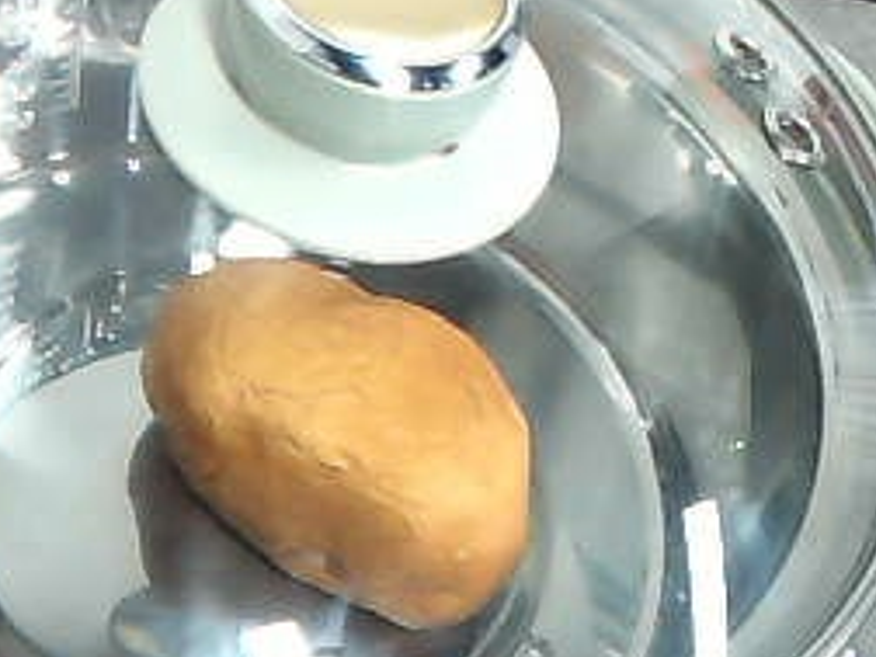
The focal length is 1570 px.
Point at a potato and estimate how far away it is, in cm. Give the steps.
Position in the image: (342, 425)
Edges: (146, 345), (526, 518)
Apparent span = √((526 - 146)² + (518 - 345)²) = 418 px
Real span ≈ 8.9 cm
Distance = focal length × real span / apparent span = 1570 × 8.9 / 418 = 33.4 cm
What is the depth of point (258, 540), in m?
0.334
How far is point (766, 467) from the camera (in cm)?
34.8
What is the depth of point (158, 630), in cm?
34.0
